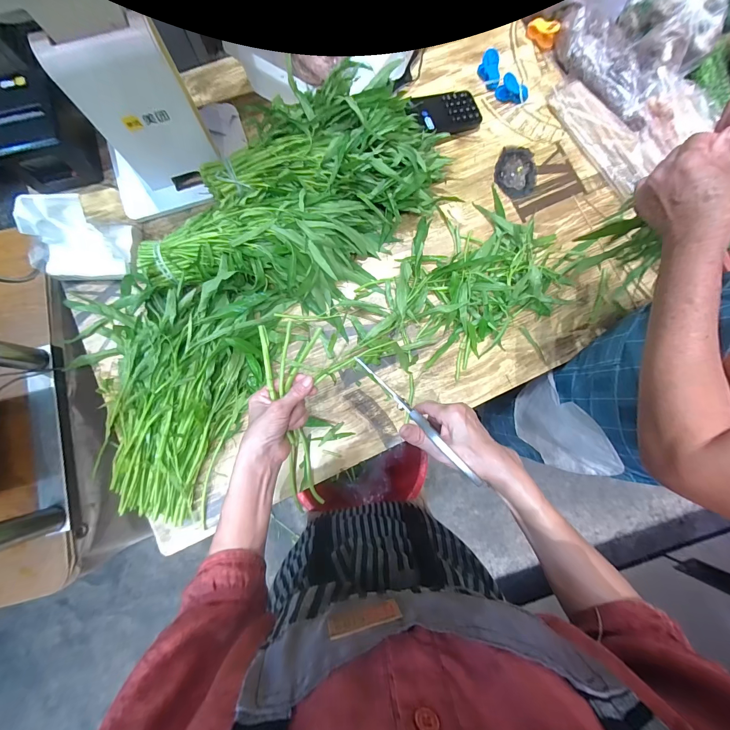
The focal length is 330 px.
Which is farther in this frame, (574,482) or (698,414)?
(574,482)

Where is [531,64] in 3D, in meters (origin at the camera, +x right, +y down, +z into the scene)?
(0.311, -0.562, 0.619)

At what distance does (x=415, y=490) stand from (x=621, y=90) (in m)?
0.920

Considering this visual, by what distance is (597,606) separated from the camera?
0.988ft

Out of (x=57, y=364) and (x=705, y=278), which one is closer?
(x=705, y=278)

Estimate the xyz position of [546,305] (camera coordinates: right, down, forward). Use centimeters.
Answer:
(31.0, -10.2, 56.6)

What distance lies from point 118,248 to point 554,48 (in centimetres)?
84.5

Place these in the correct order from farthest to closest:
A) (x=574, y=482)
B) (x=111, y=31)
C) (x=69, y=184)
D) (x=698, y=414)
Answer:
(x=574, y=482), (x=69, y=184), (x=111, y=31), (x=698, y=414)

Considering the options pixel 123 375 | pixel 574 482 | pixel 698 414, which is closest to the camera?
pixel 698 414

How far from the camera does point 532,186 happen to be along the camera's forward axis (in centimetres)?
60.3

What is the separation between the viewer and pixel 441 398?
560 mm

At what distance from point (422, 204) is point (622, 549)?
1.322 metres

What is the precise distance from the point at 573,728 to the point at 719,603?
1.485m

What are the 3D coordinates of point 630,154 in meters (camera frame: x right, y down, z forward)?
(0.465, -0.368, 0.579)

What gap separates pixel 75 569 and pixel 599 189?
1.061m

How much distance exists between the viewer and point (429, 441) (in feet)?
1.190

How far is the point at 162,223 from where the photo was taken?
57.6cm

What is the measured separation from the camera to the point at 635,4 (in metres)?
0.572

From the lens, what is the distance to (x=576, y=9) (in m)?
0.578

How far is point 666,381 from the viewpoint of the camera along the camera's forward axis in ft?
1.010

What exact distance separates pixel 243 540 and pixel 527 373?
1.620 ft

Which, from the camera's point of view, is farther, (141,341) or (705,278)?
(141,341)

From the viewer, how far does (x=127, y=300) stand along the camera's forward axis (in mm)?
493
